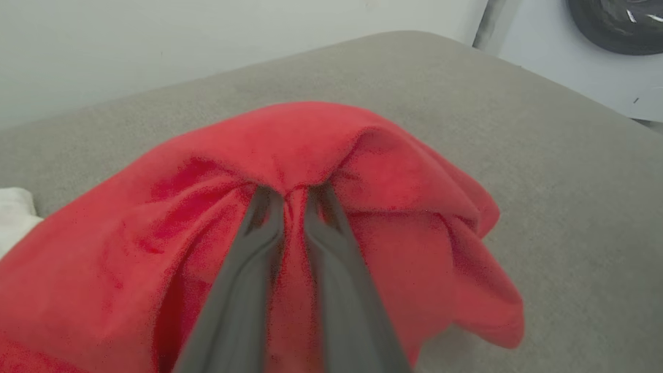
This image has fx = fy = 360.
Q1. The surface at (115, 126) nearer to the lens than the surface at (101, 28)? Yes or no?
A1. yes

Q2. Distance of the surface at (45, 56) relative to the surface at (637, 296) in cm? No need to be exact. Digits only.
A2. 63

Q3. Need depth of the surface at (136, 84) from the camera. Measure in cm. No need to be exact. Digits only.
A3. 50

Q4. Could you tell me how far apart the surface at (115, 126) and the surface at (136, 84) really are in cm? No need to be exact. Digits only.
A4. 26

